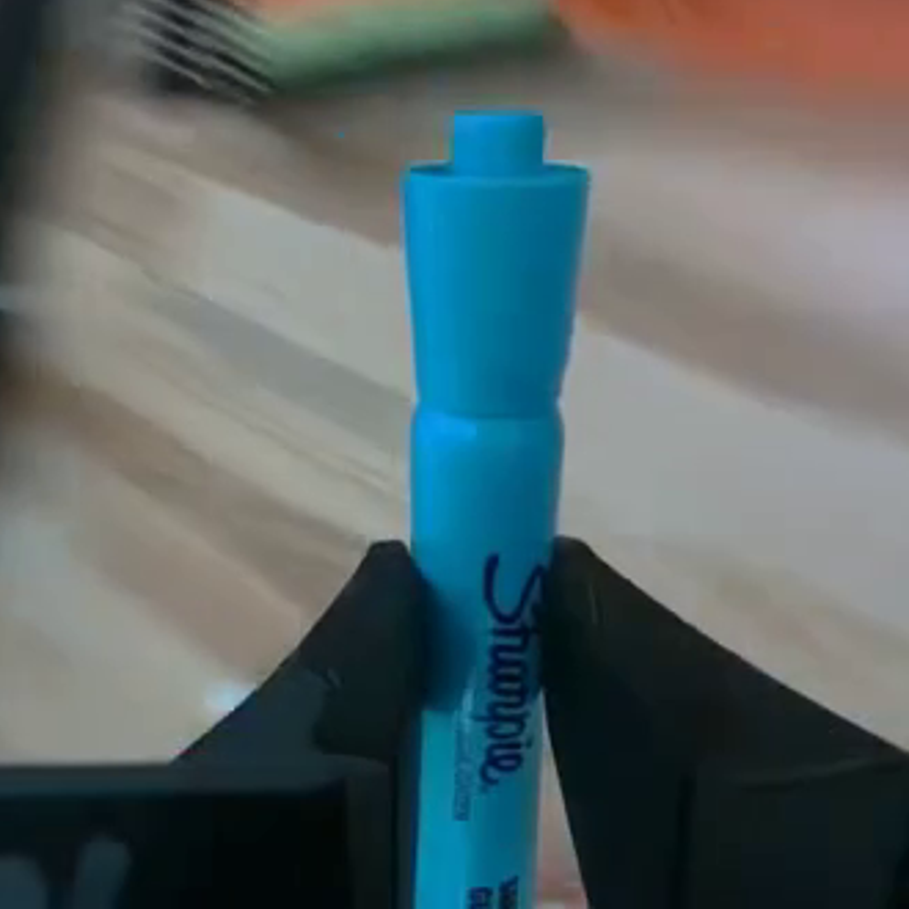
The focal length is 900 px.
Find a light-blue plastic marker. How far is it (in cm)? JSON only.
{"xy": [494, 205], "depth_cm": 7.7}
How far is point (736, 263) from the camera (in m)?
0.25
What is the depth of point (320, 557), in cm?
31.9
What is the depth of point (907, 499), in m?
0.23
